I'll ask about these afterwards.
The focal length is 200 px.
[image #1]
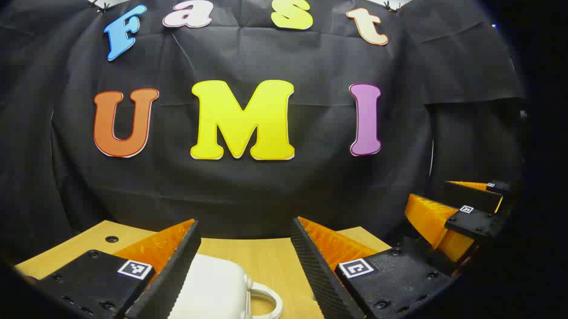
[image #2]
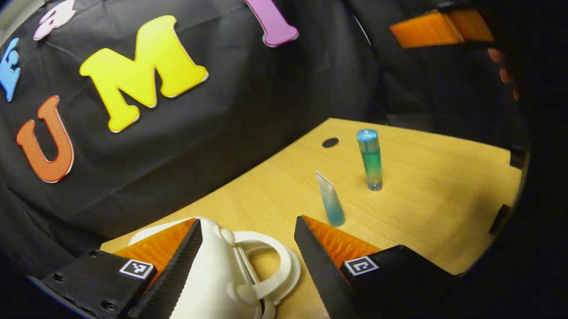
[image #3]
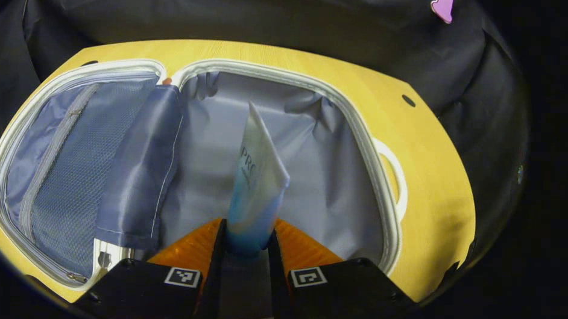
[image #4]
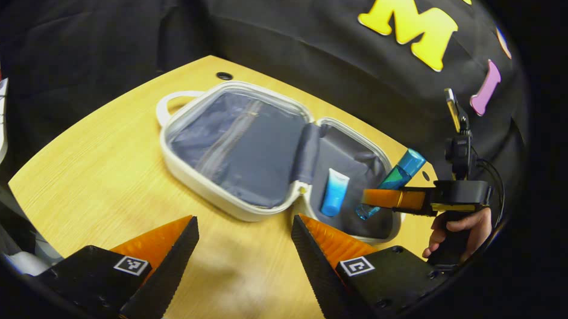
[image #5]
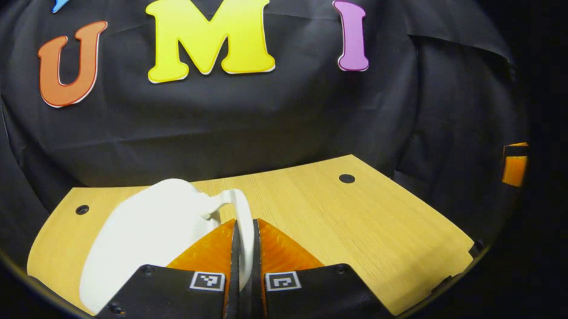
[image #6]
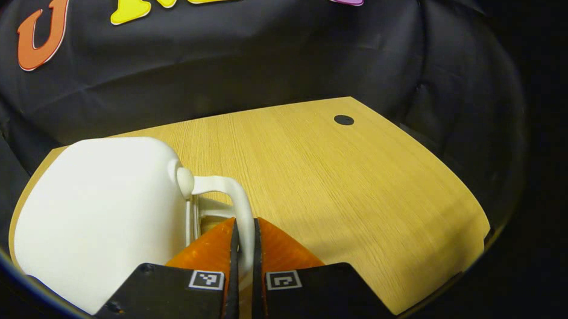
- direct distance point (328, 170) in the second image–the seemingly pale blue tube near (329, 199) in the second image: 179 millimetres
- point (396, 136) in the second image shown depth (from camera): 448 millimetres
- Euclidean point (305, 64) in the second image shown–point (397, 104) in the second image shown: 453 millimetres
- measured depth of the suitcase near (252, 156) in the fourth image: 281 millimetres
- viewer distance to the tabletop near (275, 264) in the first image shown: 495 millimetres
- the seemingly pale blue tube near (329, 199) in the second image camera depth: 273 millimetres
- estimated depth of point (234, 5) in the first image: 568 millimetres
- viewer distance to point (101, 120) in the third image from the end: 227 millimetres
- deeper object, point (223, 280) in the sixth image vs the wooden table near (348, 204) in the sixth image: the wooden table near (348, 204) in the sixth image
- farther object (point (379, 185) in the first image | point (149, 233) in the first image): point (379, 185) in the first image
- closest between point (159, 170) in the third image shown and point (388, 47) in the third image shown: point (159, 170) in the third image shown
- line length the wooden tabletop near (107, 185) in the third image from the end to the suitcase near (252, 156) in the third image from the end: 224 millimetres
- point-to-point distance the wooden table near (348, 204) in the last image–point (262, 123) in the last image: 303 millimetres
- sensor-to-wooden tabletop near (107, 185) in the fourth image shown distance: 181 millimetres
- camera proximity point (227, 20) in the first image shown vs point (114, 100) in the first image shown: point (114, 100) in the first image shown
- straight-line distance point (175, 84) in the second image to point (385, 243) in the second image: 651 millimetres
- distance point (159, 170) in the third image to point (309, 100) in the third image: 219 millimetres
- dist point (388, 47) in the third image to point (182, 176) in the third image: 646 millimetres
